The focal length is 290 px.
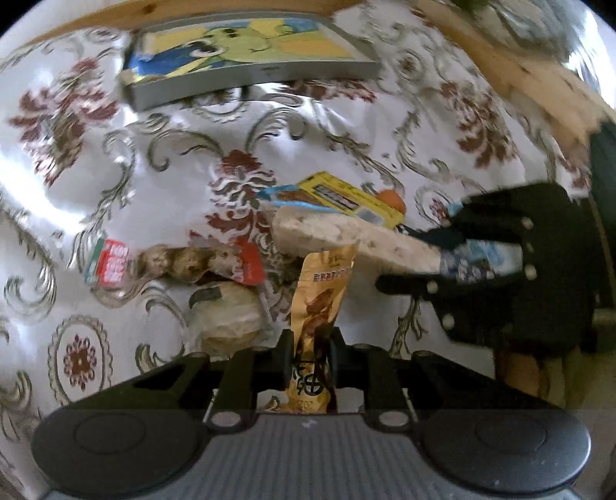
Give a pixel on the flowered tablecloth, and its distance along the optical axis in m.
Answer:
(173,173), 0.241 m

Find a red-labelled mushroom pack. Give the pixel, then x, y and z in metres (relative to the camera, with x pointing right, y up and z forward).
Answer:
[162, 262], at (-0.115, 0.004, 0.200)

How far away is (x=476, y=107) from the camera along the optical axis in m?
0.34

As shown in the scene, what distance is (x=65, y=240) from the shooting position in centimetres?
17.0

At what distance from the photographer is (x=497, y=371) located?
0.21 meters

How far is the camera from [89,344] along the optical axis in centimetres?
15.9

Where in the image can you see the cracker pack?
(347, 240)

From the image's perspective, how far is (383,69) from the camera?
386 mm

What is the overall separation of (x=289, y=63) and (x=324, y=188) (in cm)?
18.0

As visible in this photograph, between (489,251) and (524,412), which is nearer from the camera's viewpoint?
(524,412)

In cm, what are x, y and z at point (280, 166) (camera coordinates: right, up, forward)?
(-3.2, 10.7, 28.9)

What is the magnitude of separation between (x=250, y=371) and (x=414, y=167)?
1.129ft

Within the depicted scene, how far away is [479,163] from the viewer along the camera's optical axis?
1.107ft

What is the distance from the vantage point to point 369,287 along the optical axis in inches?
9.15

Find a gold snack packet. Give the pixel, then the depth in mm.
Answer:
(320, 308), 141 mm

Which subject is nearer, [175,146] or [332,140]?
[175,146]

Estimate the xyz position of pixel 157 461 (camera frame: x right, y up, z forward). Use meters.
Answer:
(-0.030, -0.038, 0.040)

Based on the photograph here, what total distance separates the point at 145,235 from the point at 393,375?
0.23 m

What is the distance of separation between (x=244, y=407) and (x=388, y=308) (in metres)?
0.18

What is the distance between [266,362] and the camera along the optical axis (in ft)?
0.32

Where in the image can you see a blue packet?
(477,262)

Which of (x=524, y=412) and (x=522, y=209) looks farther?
(x=522, y=209)
